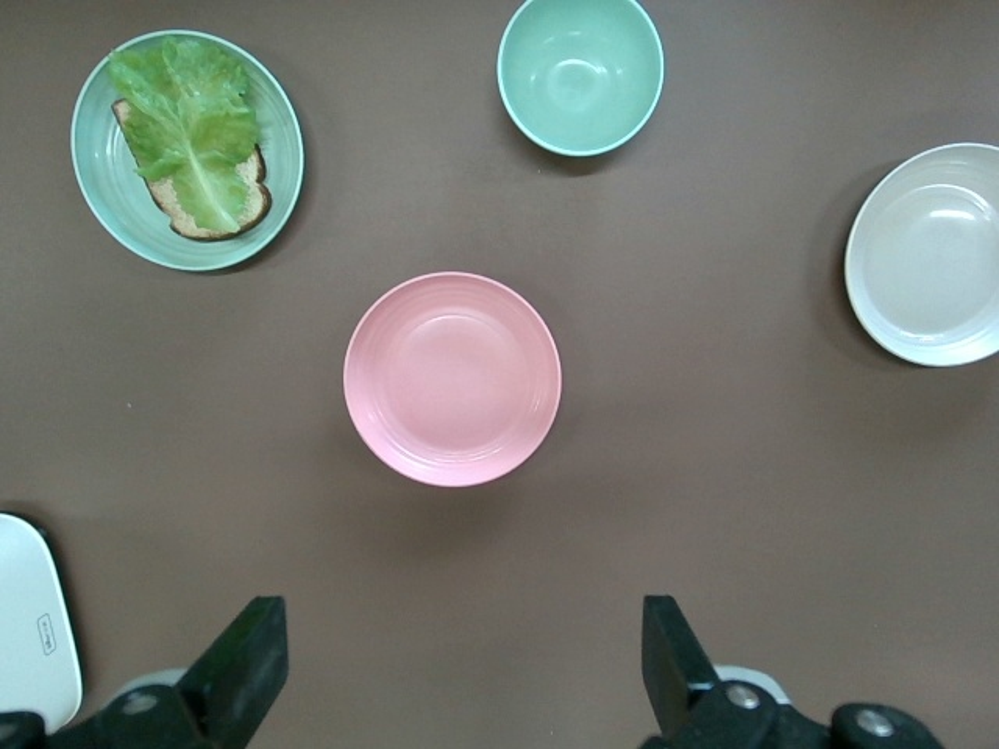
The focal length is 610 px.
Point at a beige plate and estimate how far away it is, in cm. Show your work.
Pixel: (932, 253)
Edge pixels: (921, 153), (921, 364)
Size in pixels = 364 − 153 = 211 px
Actual size ≈ 18.7 cm
Depth = focal length × actual size / size in pixels = 610 × 18.7 / 211 = 54.1 cm
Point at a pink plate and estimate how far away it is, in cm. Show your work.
Pixel: (451, 376)
Edge pixels: (344, 379), (561, 379)
Size in pixels = 561 − 344 = 217 px
Actual size ≈ 19.6 cm
Depth = focal length × actual size / size in pixels = 610 × 19.6 / 217 = 55.1 cm
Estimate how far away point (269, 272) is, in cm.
55.6
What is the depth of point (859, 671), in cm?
61.9
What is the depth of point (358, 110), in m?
0.535
